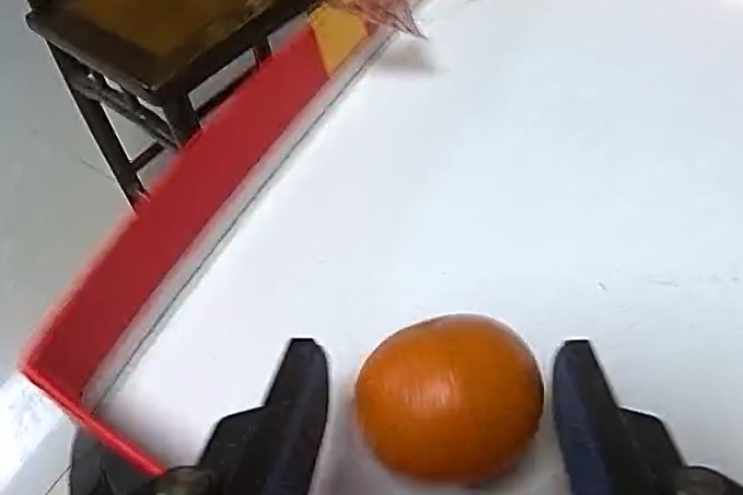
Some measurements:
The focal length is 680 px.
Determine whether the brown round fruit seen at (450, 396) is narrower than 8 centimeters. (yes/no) Yes
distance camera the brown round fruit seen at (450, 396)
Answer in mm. Maybe 108 millimeters.
